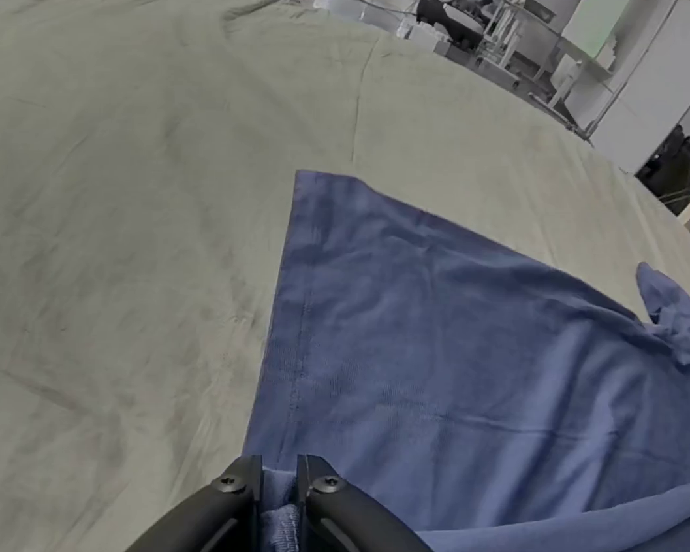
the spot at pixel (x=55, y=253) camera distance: 15.7 centimetres
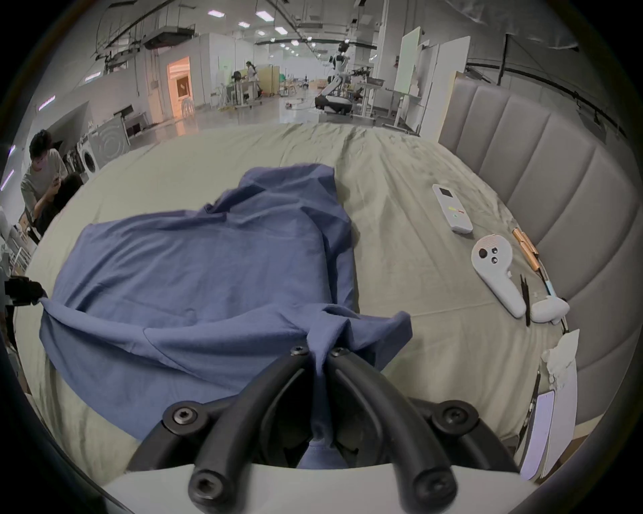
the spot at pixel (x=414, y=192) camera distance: 32.9 centimetres
